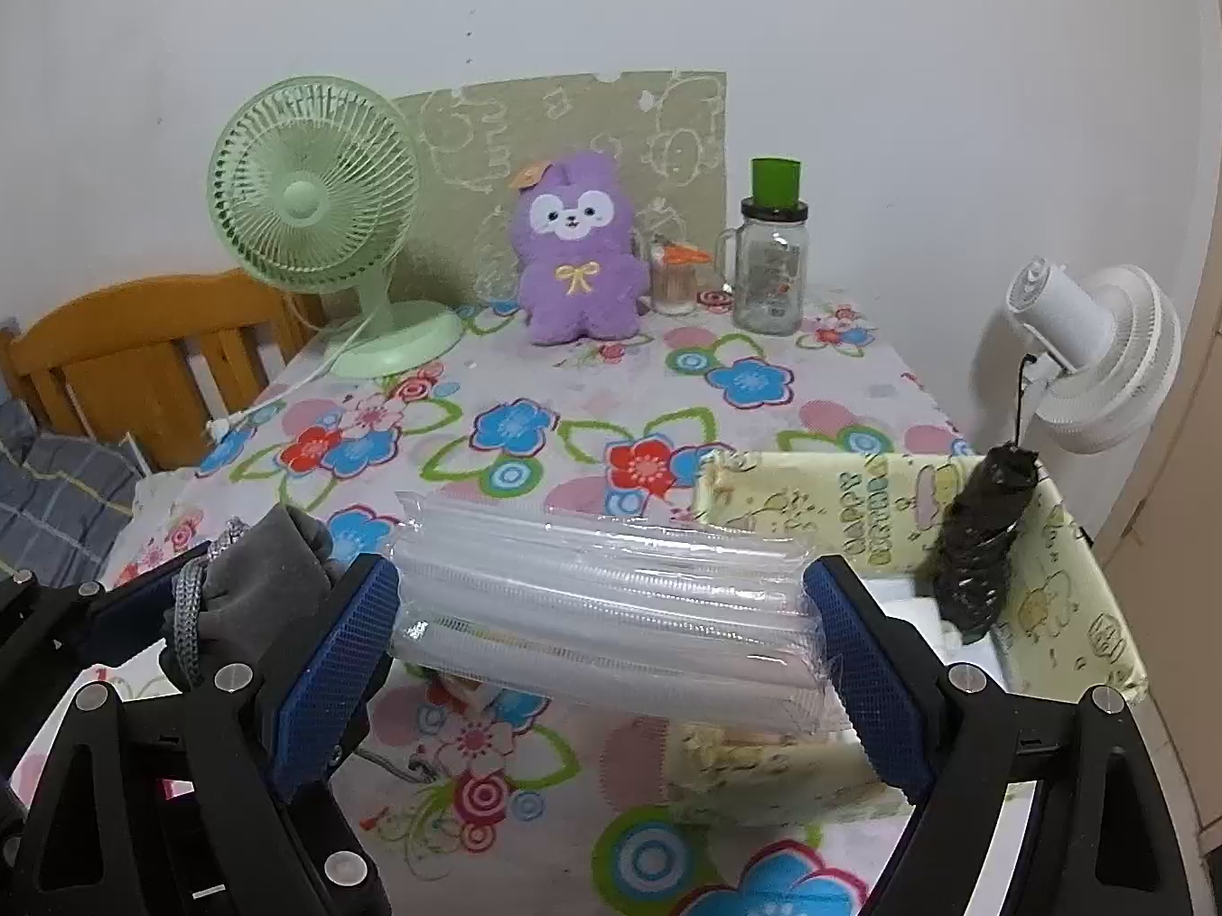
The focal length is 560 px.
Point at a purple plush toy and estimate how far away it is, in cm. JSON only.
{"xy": [583, 279], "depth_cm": 56.3}
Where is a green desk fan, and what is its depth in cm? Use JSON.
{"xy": [316, 165], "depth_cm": 40.8}
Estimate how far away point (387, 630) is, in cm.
10.1
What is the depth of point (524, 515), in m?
0.123
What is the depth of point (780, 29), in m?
0.521
